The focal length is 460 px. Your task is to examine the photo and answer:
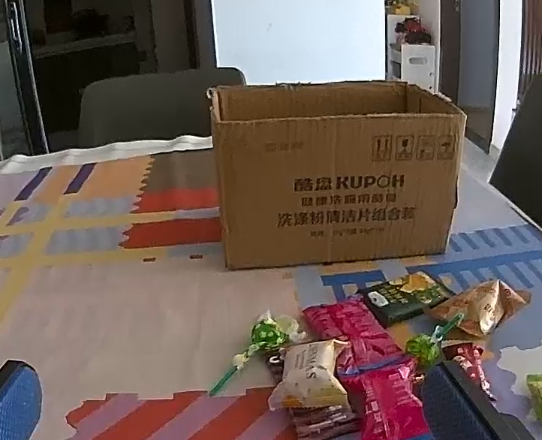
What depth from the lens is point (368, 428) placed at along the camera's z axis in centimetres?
25.3

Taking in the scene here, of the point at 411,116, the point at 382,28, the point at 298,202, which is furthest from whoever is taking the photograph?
the point at 382,28

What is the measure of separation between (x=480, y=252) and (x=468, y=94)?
3468 millimetres

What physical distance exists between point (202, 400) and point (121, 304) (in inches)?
5.55

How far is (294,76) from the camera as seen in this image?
1541mm

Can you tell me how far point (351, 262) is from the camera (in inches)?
17.65

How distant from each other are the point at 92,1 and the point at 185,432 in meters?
3.753

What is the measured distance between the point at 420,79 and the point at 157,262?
11.697 ft

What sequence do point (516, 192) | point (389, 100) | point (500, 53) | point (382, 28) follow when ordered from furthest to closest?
point (500, 53) > point (382, 28) > point (516, 192) > point (389, 100)

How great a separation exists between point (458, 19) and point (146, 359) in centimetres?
373.1

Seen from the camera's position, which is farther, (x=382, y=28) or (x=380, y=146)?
(x=382, y=28)

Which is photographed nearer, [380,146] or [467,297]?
[467,297]

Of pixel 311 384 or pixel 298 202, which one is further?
pixel 298 202

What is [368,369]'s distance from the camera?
315mm

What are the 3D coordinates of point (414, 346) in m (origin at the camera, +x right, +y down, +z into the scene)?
(0.105, 0.090, 0.314)

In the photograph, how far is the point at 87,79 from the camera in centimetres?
330.1

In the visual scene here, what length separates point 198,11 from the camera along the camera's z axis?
1.403 metres

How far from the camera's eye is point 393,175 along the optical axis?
403mm

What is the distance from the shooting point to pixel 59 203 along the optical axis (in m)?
0.603

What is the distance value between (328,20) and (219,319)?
1344 mm

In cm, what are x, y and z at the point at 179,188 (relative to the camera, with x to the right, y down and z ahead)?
(-12.6, -4.3, 62.7)

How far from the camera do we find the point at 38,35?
328.0cm

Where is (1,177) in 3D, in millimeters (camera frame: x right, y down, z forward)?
(-483, -80, 729)
